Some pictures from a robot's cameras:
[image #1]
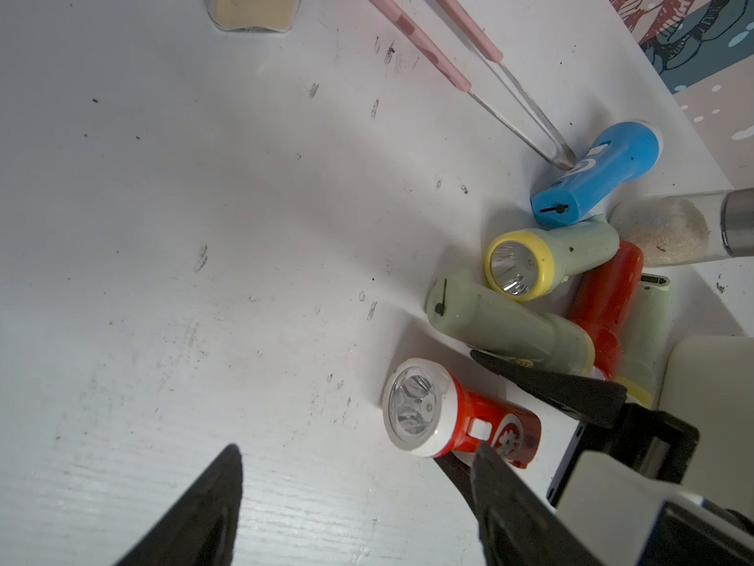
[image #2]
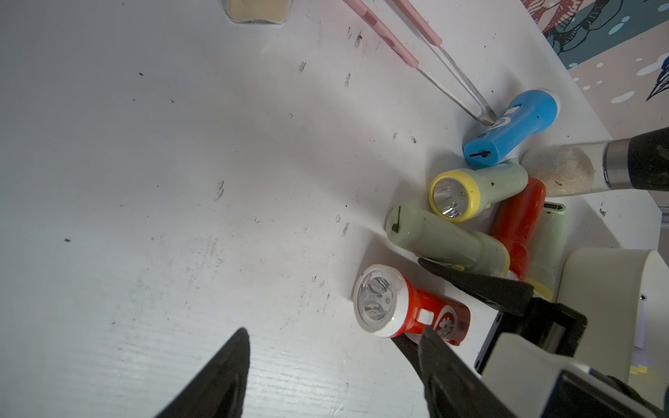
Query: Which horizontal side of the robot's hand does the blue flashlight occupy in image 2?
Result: Right.
